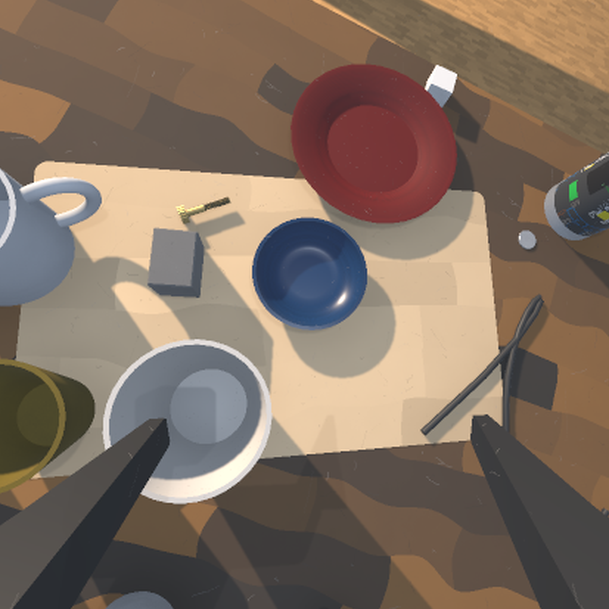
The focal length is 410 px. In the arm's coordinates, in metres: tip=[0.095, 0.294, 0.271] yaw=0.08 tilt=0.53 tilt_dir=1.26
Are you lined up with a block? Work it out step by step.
Block: at (176, 263)
Where the gripper would land: (283, 395)
Offset right in the image: about -0.081 m
Offset up in the image: about 0.097 m
Image right, in the arm's axes = (cos(yaw), sin(yaw)) = (cos(0.08), sin(0.08)) = (0.997, 0.080)
Image up, in the arm's axes = (-sin(yaw), cos(yaw)) = (-0.080, 0.997)
Move = offset right * image right + offset up * image up = -0.081 * (0.997, 0.080) + 0.097 * (-0.080, 0.997) = (-0.089, 0.090) m
New position = tip + move = (0.095, 0.294) + (-0.089, 0.090) = (0.006, 0.384) m
Distance to move = sqrt((-0.089)^2 + 0.090^2) = 0.127 m
Lined up (within 0.02 m)? 0.127 >= 0.02, so no
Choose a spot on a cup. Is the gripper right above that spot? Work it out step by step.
Cup: at (193, 416)
Where the gripper would land: (283, 395)
Offset right in the image: about -0.068 m
Offset up in the image: about -0.014 m
Image right, in the arm's axes = (cos(yaw), sin(yaw)) = (cos(0.08), sin(0.08)) = (0.997, 0.080)
Image up, in the arm's axes = (-sin(yaw), cos(yaw)) = (-0.080, 0.997)
Move = offset right * image right + offset up * image up = -0.068 * (0.997, 0.080) + (-0.014) * (-0.080, 0.997) = (-0.067, -0.019) m
New position = tip + move = (0.095, 0.294) + (-0.067, -0.019) = (0.028, 0.275) m
Distance to move = sqrt((-0.067)^2 + (-0.019)^2) = 0.070 m
Lined up (within 0.02 m)? 0.070 >= 0.02, so no
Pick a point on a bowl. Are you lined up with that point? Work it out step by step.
Bowl: at (310, 273)
Where the gripper would land: (283, 395)
Offset right in the image: about 0.020 m
Offset up in the image: about 0.104 m
Image right, in the arm's axes = (cos(yaw), sin(yaw)) = (cos(0.08), sin(0.08)) = (0.997, 0.080)
Image up, in the arm's axes = (-sin(yaw), cos(yaw)) = (-0.080, 0.997)
Move = offset right * image right + offset up * image up = 0.020 * (0.997, 0.080) + 0.104 * (-0.080, 0.997) = (0.012, 0.105) m
New position = tip + move = (0.095, 0.294) + (0.012, 0.105) = (0.107, 0.399) m
Distance to move = sqrt(0.012^2 + 0.105^2) = 0.106 m
Lined up (within 0.02 m)? 0.106 >= 0.02, so no
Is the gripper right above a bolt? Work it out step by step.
Bolt: at (199, 208)
Where the gripper would land: (283, 395)
Offset right in the image: about -0.072 m
Offset up in the image: about 0.152 m
Image right, in the arm's axes = (cos(yaw), sin(yaw)) = (cos(0.08), sin(0.08)) = (0.997, 0.080)
Image up, in the arm's axes = (-sin(yaw), cos(yaw)) = (-0.080, 0.997)
Move = offset right * image right + offset up * image up = -0.072 * (0.997, 0.080) + 0.152 * (-0.080, 0.997) = (-0.084, 0.146) m
New position = tip + move = (0.095, 0.294) + (-0.084, 0.146) = (0.011, 0.440) m
Distance to move = sqrt((-0.084)^2 + 0.146^2) = 0.168 m
Lined up (within 0.02 m)? 0.168 >= 0.02, so no
